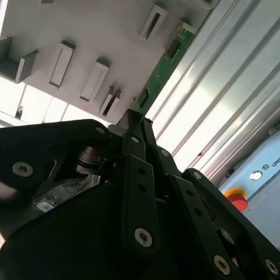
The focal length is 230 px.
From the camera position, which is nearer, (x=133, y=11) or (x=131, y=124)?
(x=131, y=124)

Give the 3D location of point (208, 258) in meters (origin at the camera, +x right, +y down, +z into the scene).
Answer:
(0.020, 0.034, 0.069)

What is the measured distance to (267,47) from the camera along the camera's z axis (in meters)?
0.295

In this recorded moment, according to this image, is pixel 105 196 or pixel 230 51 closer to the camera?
pixel 105 196

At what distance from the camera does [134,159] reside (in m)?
0.101

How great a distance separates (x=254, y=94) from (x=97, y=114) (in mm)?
219

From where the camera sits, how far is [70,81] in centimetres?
30.0

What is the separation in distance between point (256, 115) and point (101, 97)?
0.735 ft

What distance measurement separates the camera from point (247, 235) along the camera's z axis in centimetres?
9.7

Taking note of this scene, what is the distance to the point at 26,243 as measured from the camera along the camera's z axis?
0.180 ft

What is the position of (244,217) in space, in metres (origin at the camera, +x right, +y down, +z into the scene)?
(0.047, 0.035, 0.109)

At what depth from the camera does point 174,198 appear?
9.6 cm

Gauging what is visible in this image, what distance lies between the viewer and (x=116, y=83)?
11.96 inches

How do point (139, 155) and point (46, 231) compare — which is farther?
point (139, 155)

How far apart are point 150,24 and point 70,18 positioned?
94 mm

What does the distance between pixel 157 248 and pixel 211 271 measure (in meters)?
0.016

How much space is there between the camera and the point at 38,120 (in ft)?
1.107
